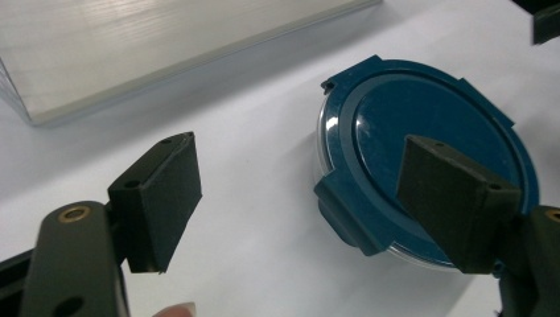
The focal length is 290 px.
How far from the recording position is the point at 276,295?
0.188 meters

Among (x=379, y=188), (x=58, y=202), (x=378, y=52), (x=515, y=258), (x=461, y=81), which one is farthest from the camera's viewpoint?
(x=378, y=52)

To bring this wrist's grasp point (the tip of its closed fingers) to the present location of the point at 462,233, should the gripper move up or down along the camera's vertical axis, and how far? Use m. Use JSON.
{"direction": "down", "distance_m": 0.025}

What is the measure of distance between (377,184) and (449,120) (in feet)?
0.265

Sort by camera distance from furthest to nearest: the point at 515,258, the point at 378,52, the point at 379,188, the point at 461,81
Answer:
the point at 378,52
the point at 461,81
the point at 379,188
the point at 515,258

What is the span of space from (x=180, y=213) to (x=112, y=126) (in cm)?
16.7

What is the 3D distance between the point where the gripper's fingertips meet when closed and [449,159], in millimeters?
51

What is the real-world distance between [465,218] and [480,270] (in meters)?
0.015

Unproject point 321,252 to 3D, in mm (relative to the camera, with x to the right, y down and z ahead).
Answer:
(30, 68, 208)

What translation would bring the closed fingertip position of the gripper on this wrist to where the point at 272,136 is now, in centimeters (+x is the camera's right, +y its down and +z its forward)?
(-1.1, -1.4, 13.7)

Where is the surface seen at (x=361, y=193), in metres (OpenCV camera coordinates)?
(0.044, 0.019, 0.157)

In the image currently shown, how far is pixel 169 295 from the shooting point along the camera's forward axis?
0.176m

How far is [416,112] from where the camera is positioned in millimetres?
191

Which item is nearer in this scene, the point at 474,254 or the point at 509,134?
the point at 474,254

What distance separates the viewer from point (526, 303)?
0.205ft

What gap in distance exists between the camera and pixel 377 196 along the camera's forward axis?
0.158 meters

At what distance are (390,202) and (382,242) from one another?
23 millimetres

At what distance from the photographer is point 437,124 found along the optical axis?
190 millimetres

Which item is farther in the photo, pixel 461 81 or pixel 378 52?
pixel 378 52

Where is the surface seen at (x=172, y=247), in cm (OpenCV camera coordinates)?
(-3.2, 2.6, 8.5)

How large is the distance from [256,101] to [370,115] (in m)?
0.112

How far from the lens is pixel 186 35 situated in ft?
0.850

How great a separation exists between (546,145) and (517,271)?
1.107 feet

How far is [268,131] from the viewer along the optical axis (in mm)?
247

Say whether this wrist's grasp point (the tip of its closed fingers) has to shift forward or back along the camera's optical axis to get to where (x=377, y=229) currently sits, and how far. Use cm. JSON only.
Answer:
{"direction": "forward", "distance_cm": 4.2}

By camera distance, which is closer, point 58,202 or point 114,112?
point 58,202

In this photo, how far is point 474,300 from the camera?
0.214 meters
